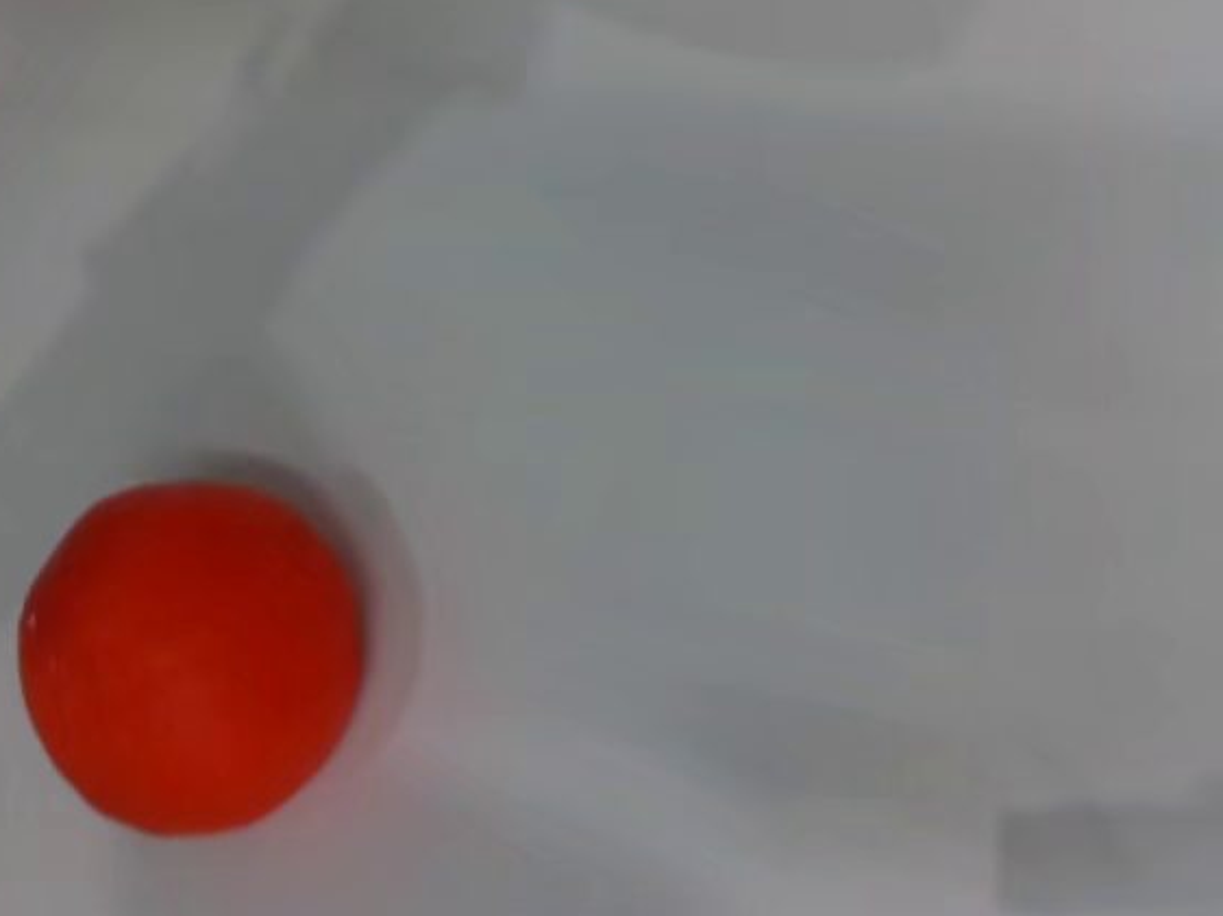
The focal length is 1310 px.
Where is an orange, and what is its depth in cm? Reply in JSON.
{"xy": [190, 625], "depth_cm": 28.4}
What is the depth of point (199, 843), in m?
0.331
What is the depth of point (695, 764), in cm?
27.3
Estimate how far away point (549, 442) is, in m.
0.306
